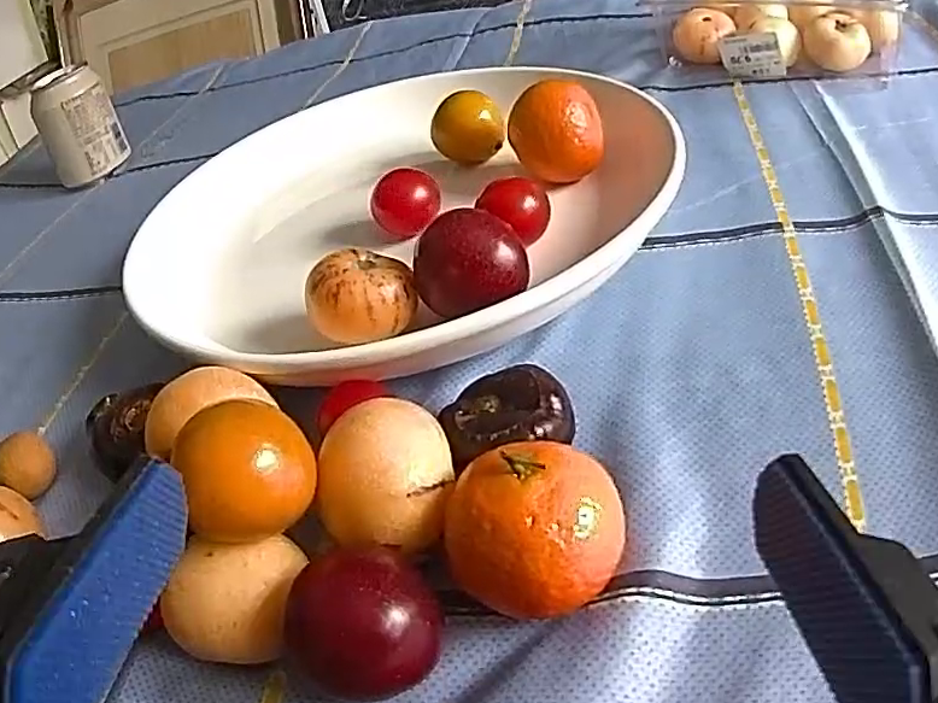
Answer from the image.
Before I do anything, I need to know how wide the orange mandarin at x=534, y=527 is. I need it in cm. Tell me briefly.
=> I'd say 4.5 cm.
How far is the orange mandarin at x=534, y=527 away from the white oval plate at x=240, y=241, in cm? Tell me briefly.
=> They're about 25.6 cm apart.
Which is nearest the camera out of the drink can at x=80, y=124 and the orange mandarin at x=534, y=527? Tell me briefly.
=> The orange mandarin is closer to the camera.
